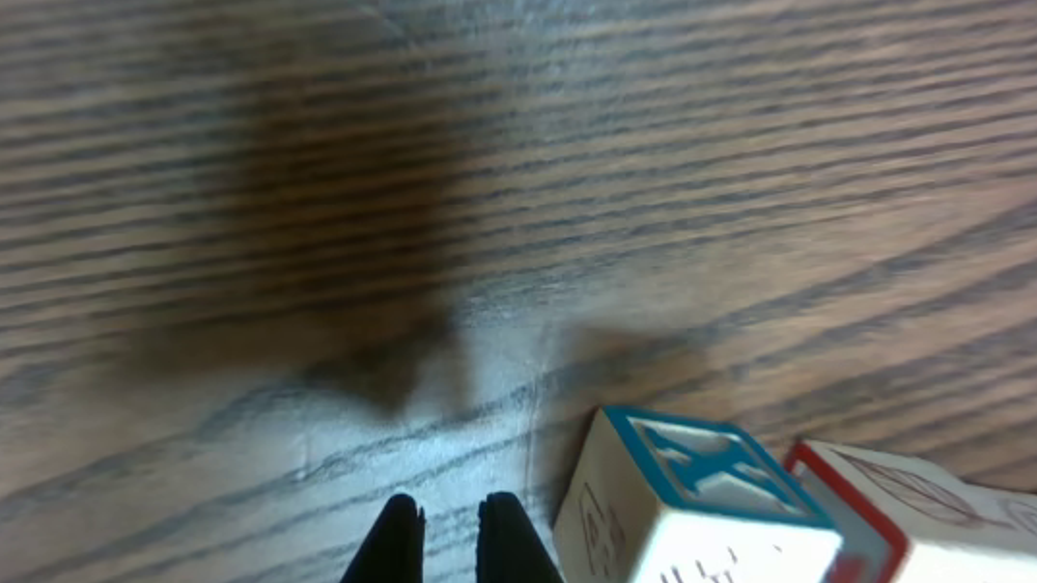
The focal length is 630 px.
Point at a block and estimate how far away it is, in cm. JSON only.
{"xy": [696, 537], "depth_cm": 8.7}
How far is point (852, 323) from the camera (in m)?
0.11
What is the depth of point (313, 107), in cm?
9.1
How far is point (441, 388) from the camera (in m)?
0.11
